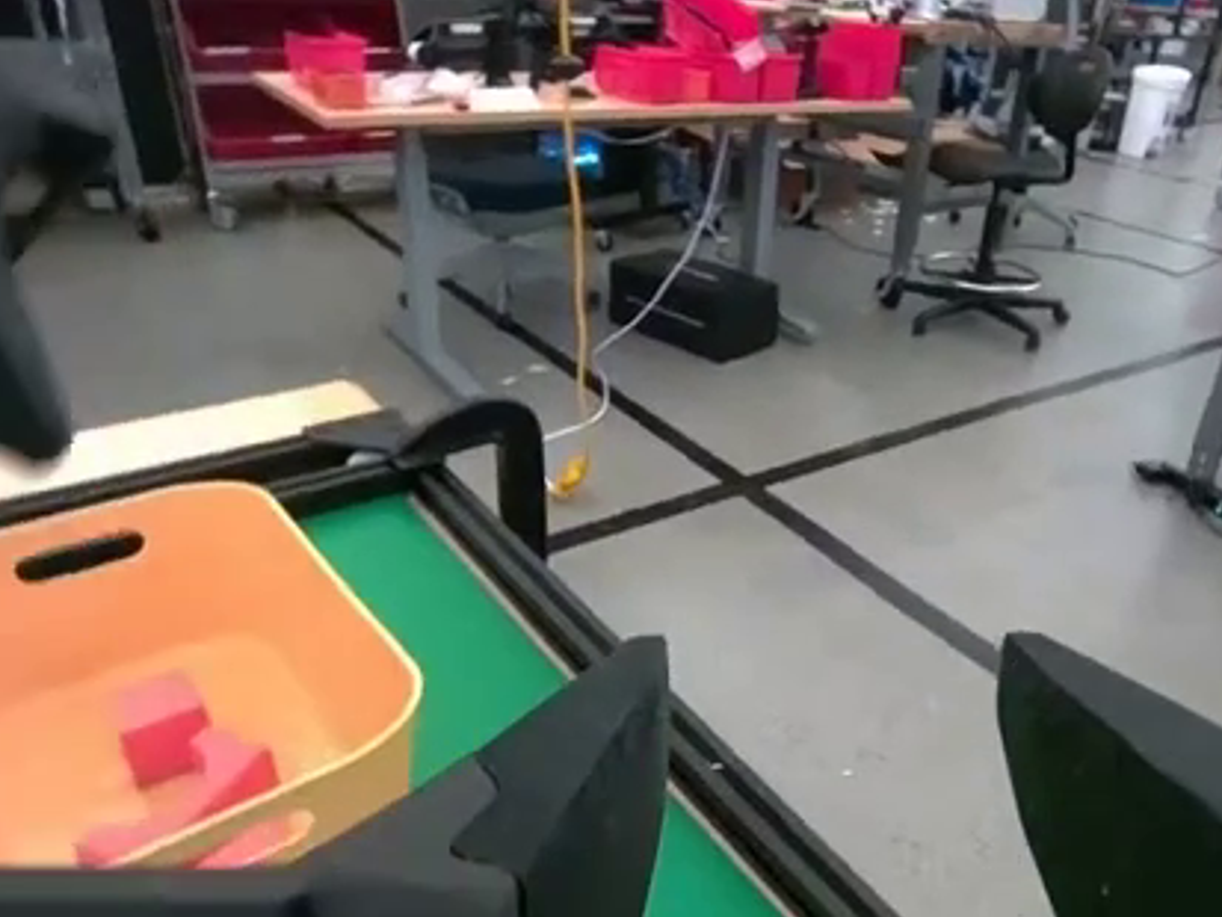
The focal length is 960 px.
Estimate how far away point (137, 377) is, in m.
2.662
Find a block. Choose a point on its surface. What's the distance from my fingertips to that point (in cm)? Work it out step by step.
Where the fingertips would meet: at (834, 672), depth: about 10.9 cm
Block: at (158, 708), depth: about 36.7 cm
Forward = object depth - fingertip depth = 36.7 - 10.9 = 25.8 cm
Right of the fingertips: about -23.5 cm
Down from the fingertips: about 5.8 cm
Straight-line distance = sqrt(forward^2 + right^2 + down^2) = sqrt(25.8^2 + (-23.5)^2 + 5.8^2) = 35.4 cm
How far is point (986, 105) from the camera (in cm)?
362.3
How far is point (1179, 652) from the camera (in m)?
1.911
